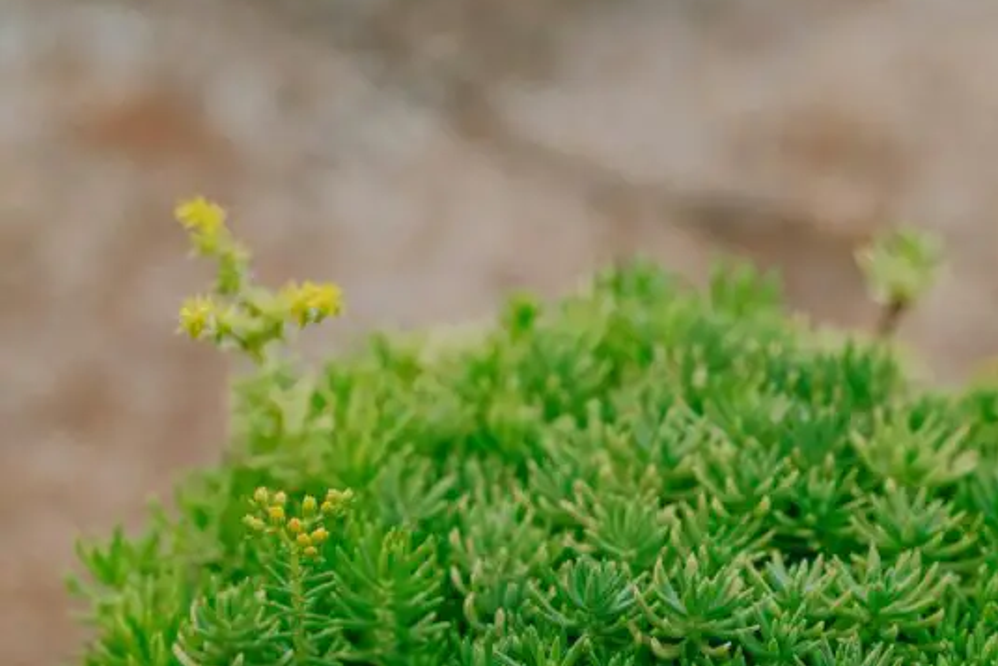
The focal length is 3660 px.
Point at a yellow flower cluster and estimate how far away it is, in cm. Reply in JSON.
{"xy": [239, 291], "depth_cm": 55.9}
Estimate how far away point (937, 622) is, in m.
0.518
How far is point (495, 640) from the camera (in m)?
0.515
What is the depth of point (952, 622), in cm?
52.1
